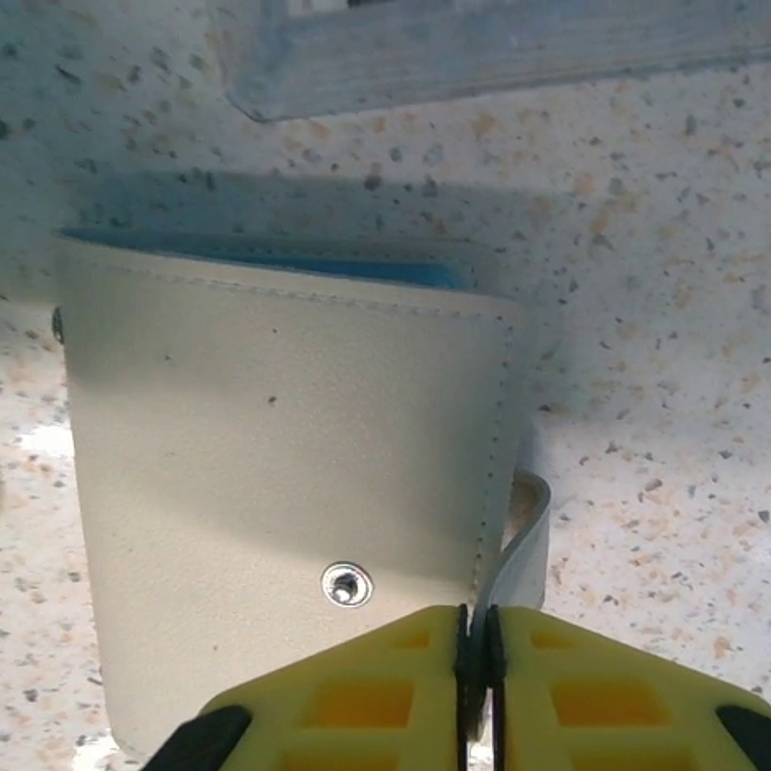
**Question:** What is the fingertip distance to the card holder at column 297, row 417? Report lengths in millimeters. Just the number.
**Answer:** 43

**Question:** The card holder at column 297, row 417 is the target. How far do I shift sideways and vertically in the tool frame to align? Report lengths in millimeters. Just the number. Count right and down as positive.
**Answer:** -28, -26

